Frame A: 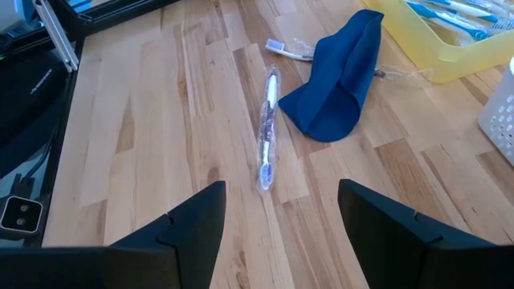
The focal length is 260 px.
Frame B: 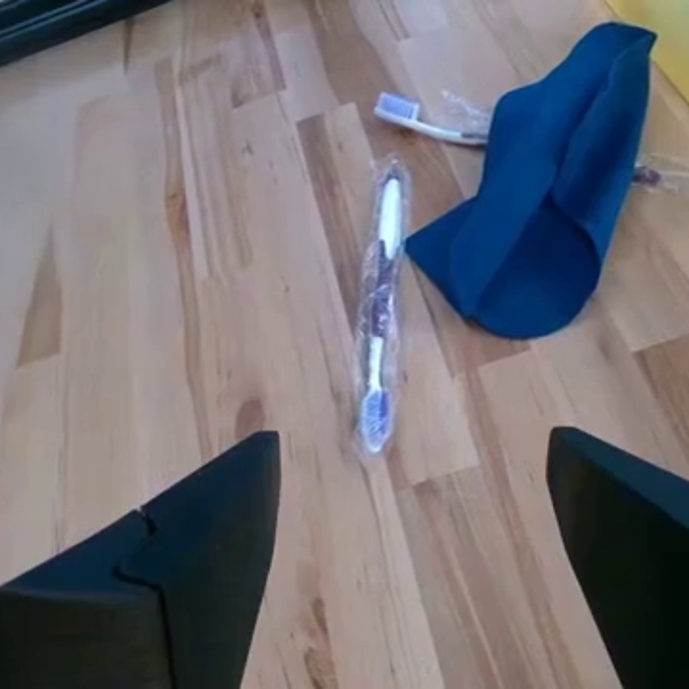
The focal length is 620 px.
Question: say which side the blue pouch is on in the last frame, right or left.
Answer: right

